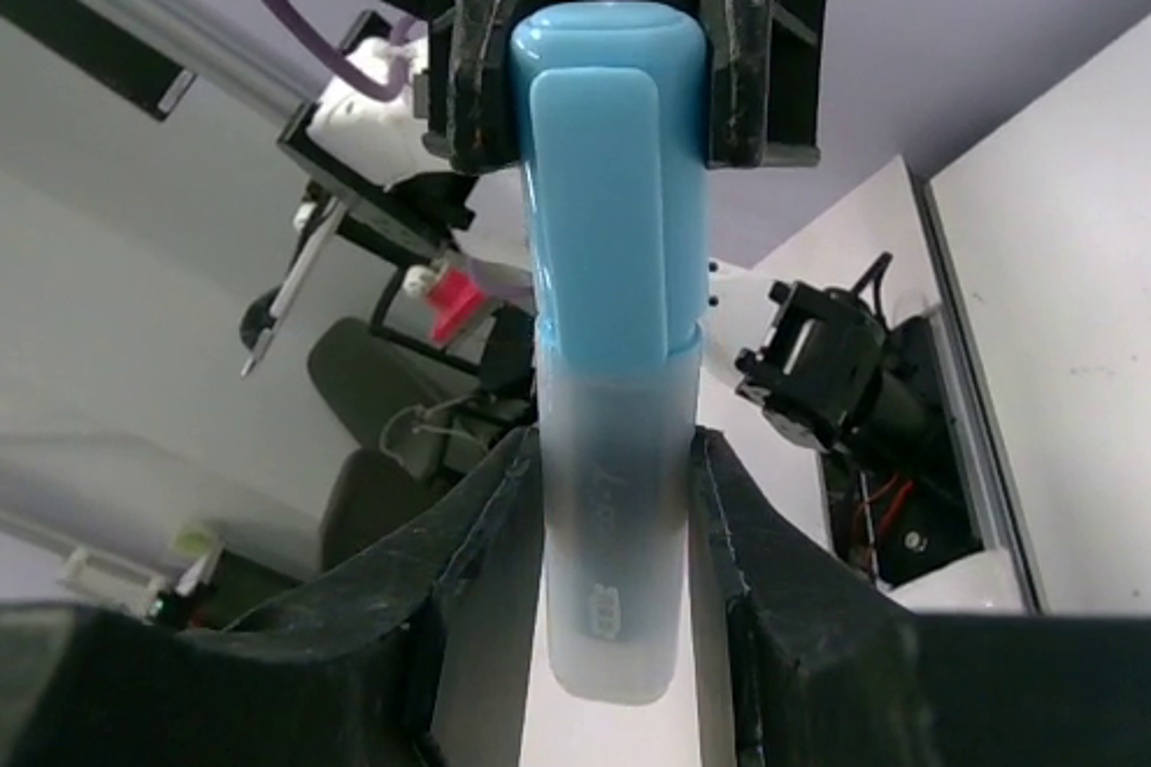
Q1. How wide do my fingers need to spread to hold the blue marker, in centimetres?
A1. 2.3 cm

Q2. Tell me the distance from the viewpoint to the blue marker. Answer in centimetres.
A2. 10.1 cm

